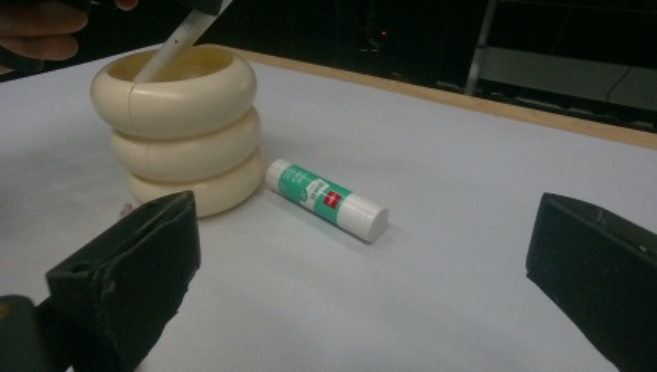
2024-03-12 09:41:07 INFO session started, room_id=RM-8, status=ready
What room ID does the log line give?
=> RM-8
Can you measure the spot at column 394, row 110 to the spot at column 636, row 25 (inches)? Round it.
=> 63
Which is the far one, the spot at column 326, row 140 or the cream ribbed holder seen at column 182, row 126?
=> spot at column 326, row 140
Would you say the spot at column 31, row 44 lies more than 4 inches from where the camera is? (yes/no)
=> Yes
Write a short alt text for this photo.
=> A ringed container and a glue stick sit on a white table between two dark gripper fingers.
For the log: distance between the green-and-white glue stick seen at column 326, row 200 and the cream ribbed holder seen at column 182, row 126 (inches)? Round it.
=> 4
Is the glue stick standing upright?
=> No, it is lying on its side.
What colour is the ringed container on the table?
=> Cream
